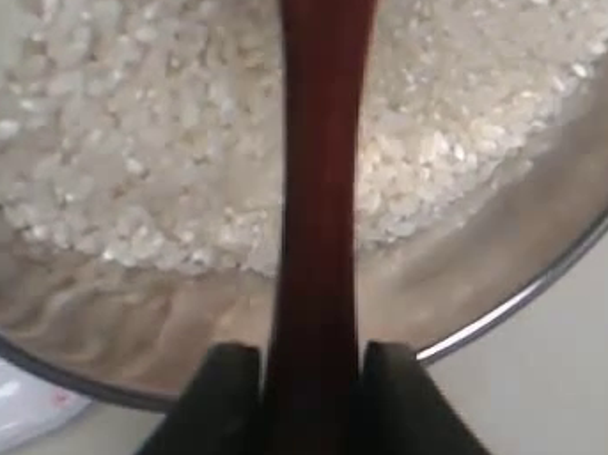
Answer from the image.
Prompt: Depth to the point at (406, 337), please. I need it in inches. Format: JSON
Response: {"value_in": 6.7}

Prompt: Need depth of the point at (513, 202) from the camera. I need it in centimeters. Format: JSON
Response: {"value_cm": 17.8}

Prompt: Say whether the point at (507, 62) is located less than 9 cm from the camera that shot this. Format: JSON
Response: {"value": false}

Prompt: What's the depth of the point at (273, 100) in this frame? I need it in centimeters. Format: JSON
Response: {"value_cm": 15.9}

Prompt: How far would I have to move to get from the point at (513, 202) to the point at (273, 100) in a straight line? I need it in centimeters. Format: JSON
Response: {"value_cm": 5.5}

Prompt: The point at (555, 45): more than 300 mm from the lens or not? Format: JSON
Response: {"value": false}

